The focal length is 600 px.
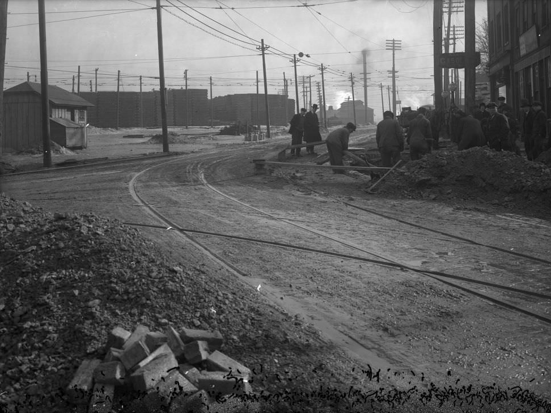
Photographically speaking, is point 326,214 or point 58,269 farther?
point 326,214

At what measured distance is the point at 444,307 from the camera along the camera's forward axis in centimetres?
548

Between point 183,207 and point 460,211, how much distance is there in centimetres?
490

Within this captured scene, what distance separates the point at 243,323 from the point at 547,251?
14.9ft

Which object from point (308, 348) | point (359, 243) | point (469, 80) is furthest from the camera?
point (469, 80)

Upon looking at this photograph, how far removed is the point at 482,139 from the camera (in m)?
14.1

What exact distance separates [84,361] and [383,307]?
107 inches

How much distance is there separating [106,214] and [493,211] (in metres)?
6.61

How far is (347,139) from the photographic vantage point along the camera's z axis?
1546cm

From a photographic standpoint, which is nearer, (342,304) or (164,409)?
(164,409)

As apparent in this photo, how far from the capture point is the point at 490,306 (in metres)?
5.51

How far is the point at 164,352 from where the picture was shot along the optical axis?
3936 mm

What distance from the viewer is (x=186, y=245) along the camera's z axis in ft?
25.3

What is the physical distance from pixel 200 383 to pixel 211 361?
0.72 ft

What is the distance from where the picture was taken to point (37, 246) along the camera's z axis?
17.9ft

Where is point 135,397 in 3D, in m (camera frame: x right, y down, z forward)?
(-0.86, 1.17, 3.71)

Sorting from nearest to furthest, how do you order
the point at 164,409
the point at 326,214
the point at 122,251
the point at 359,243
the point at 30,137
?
the point at 164,409
the point at 122,251
the point at 359,243
the point at 326,214
the point at 30,137

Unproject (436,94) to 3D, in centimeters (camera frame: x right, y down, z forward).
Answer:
(680, -475, 2561)

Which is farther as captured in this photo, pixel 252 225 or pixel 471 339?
pixel 252 225

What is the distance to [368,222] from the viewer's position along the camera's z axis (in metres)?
9.62

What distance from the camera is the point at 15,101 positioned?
99.7ft

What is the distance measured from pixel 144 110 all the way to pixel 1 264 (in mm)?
71037

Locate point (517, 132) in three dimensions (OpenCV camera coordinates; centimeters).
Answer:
(683, -210, 1711)
